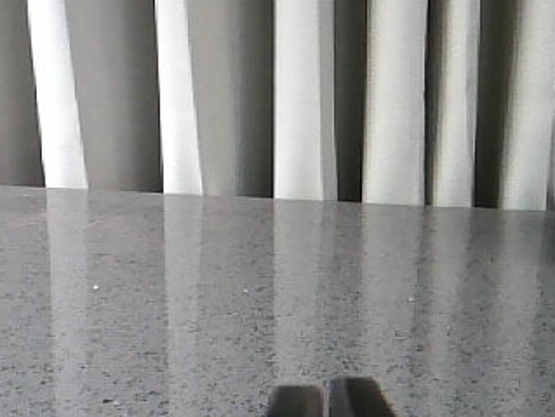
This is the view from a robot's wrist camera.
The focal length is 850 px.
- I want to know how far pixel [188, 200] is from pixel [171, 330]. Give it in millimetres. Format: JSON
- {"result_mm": 300}
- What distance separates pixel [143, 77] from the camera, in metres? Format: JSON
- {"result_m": 0.845}
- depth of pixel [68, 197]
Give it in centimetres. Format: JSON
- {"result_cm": 80.9}
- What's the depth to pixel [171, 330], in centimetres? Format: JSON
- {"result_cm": 50.8}
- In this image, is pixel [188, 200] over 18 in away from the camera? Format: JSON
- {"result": true}
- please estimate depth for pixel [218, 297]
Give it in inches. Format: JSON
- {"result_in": 22.1}
